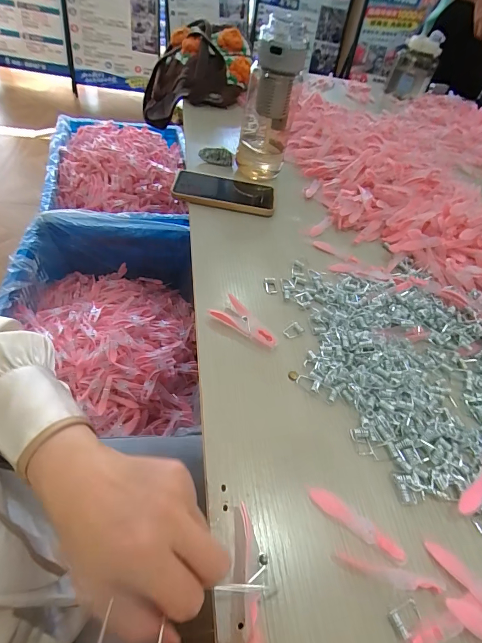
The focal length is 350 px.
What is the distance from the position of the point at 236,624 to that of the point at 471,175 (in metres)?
0.906

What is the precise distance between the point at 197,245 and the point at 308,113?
424 mm

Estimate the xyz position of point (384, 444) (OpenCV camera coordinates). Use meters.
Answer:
(0.130, 0.112, 0.316)

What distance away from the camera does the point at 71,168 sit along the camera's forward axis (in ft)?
3.708

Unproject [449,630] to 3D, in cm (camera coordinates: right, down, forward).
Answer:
(14.0, 20.8, 23.4)

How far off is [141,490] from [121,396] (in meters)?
0.524

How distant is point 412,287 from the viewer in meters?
0.444

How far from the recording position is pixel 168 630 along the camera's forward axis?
0.647 ft

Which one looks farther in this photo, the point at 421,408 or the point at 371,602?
the point at 421,408

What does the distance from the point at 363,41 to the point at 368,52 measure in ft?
0.201

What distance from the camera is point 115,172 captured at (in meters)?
1.102

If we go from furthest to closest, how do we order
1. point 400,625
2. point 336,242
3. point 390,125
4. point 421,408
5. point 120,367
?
point 390,125 > point 120,367 > point 336,242 > point 421,408 > point 400,625

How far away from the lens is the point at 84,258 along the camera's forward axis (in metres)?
1.035

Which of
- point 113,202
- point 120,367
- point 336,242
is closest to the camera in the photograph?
point 336,242

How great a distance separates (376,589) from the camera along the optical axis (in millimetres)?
246

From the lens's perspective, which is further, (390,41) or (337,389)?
(390,41)

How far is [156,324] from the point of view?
86.7 centimetres

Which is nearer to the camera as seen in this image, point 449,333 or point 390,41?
point 449,333

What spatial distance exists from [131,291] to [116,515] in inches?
32.98

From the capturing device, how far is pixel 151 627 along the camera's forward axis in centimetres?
19.4

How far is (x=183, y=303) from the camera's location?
1.075 m

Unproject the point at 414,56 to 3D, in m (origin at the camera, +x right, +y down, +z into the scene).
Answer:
(0.507, -0.777, 1.015)

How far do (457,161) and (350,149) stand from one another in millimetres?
312
